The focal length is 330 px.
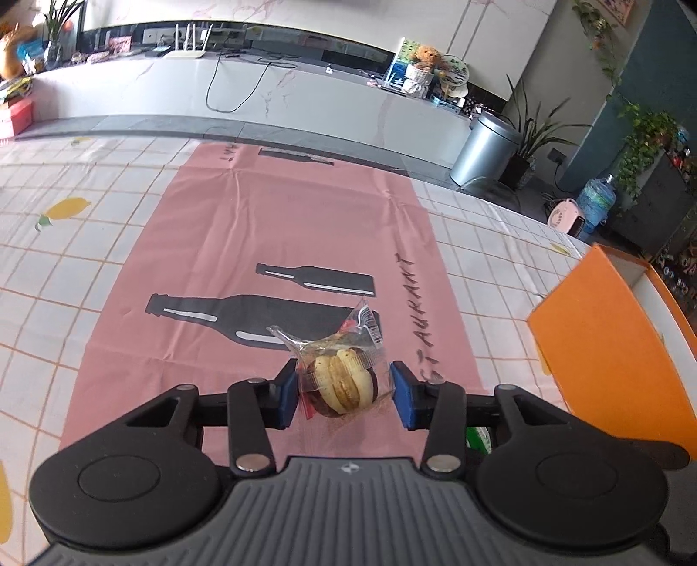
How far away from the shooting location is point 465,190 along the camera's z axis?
61.60 inches

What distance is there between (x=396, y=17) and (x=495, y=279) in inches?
65.21

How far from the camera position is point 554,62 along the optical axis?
52.96 inches

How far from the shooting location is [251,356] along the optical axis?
8.07 inches

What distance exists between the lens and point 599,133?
1.682 m

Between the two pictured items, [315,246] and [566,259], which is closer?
[315,246]

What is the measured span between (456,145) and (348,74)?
0.701 meters

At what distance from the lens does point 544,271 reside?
15.94 inches

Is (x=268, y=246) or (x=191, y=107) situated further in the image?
(x=191, y=107)

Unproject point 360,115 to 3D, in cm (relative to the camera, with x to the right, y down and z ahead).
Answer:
(5.3, -87.3, 143.9)

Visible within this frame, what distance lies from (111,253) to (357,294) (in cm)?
21.7

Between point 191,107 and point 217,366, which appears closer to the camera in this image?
point 217,366

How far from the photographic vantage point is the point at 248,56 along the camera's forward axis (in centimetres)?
123.7

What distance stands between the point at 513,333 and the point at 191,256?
31.1 centimetres

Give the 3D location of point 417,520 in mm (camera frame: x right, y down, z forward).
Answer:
(11, 39, 44)

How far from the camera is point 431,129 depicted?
1.522 m

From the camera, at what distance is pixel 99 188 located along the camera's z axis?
0.261m

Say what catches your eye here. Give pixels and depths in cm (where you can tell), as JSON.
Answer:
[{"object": "clear-wrapped pastry", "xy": [342, 383]}, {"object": "orange box", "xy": [609, 348], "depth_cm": 21.5}]
